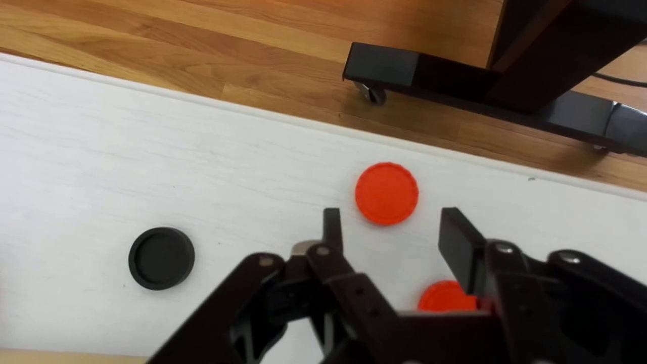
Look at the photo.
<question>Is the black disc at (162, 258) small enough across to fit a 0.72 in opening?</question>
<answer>no</answer>
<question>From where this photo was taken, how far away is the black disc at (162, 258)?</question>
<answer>approx. 18.6 cm</answer>
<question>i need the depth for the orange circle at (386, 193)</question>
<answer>approx. 18.6 cm</answer>
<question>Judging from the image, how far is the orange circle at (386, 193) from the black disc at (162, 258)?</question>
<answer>approx. 11.7 cm</answer>
